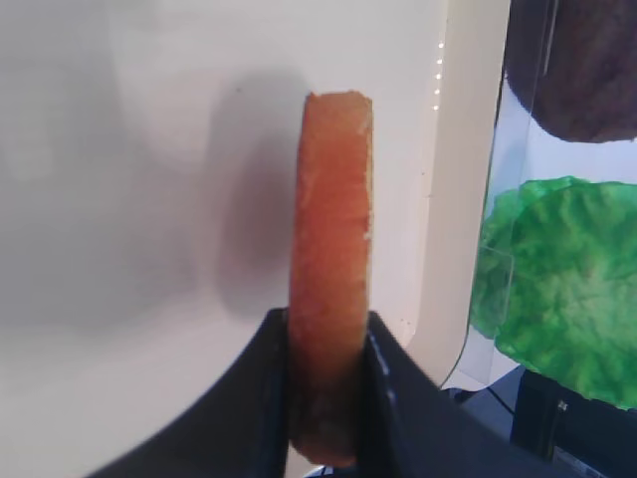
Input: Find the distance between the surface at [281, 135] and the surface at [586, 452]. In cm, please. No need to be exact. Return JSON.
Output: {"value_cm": 42}
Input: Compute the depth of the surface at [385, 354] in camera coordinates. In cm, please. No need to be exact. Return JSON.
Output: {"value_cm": 9}
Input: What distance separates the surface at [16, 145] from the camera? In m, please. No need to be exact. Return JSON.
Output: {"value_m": 0.12}
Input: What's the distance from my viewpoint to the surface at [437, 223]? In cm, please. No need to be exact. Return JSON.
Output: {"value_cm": 24}
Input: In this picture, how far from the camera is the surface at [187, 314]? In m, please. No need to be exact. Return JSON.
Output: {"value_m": 0.17}
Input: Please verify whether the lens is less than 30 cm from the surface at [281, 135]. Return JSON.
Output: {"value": true}
